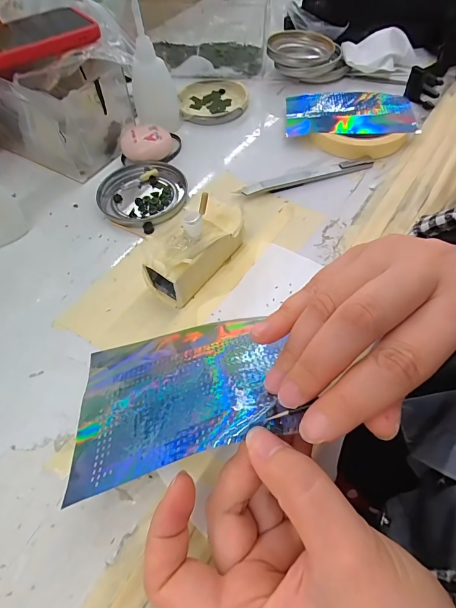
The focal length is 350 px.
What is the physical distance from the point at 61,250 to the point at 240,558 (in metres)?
0.251

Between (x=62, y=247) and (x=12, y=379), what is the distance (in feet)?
0.373

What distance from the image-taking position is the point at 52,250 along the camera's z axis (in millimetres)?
288

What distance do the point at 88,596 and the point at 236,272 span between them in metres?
0.206

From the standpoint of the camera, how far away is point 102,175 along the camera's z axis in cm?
34.3

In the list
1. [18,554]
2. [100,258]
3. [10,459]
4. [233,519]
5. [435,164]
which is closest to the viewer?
[233,519]

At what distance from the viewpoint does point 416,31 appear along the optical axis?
416mm

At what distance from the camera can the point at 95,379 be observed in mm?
221

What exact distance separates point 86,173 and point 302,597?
1.183 feet

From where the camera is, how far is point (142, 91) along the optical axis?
351 millimetres

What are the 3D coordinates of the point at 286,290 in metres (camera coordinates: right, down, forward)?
(0.043, -0.010, 0.255)

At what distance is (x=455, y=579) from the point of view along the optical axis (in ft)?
0.567

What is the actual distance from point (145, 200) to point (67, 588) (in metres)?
0.272

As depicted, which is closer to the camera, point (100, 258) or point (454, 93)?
point (100, 258)

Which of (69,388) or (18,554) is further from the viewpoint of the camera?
(69,388)

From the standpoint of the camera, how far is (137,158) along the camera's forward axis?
339 mm

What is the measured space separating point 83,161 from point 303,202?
0.212 meters

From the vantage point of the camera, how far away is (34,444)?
206 mm

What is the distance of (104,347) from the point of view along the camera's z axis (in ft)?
0.782

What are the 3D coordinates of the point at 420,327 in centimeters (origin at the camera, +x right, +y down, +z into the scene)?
(7.1, 0.9, 12.9)

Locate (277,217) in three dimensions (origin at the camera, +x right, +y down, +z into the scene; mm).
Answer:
(42, -75, 300)

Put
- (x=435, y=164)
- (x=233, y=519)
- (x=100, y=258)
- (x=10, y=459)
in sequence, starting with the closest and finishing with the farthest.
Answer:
1. (x=233, y=519)
2. (x=10, y=459)
3. (x=100, y=258)
4. (x=435, y=164)

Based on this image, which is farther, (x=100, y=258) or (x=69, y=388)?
(x=100, y=258)
